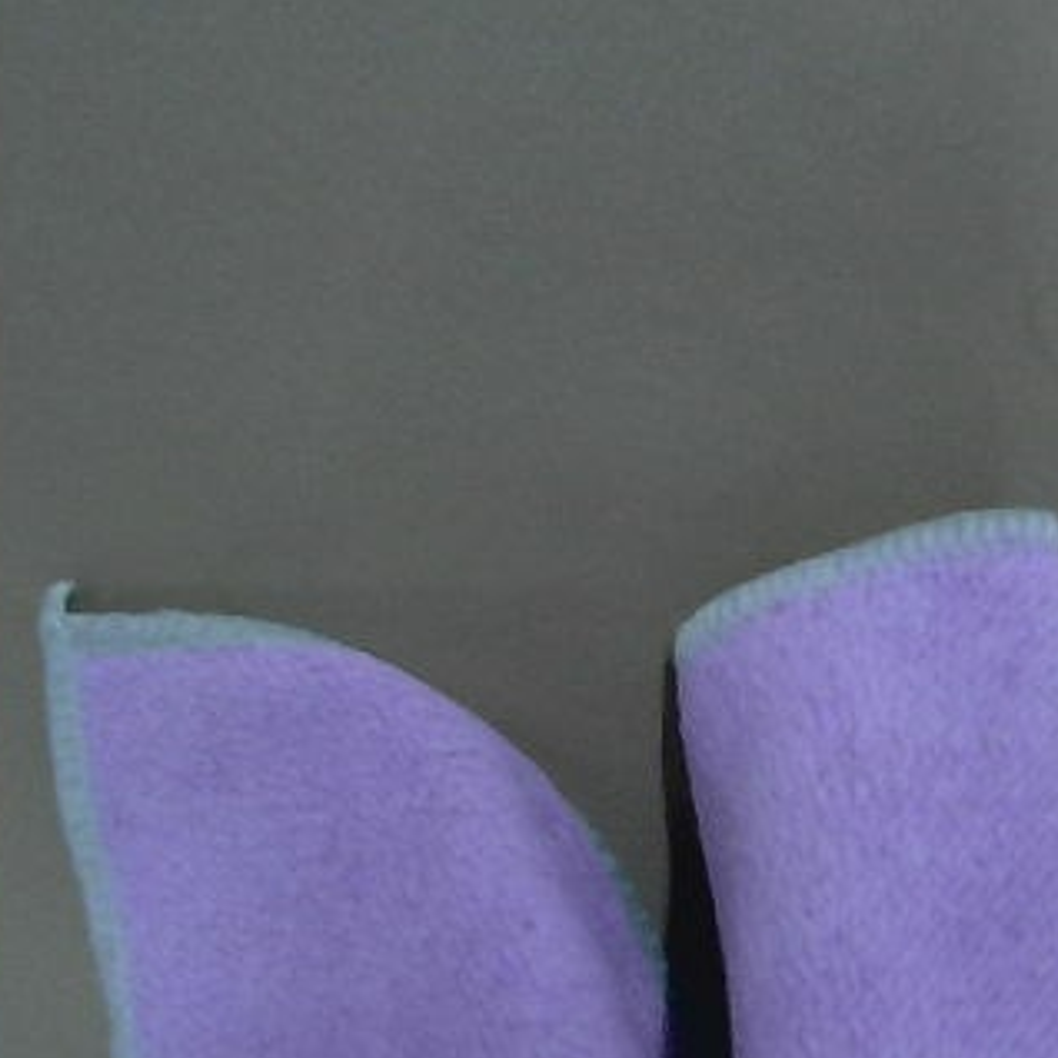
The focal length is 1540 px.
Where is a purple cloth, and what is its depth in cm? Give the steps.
Pixel: (377, 973)
Edge pixels: (110, 1006), (627, 909)
Apparent size = √((627 − 110)² + (1006 − 909)²) = 526 px
True size ≈ 7.3 cm
Distance from the camera = focal length × true size ÷ apparent size = 1540 × 7.3 ÷ 526 = 21.4 cm
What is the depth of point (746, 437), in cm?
21.9
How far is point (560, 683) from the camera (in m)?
0.22
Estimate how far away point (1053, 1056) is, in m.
0.17
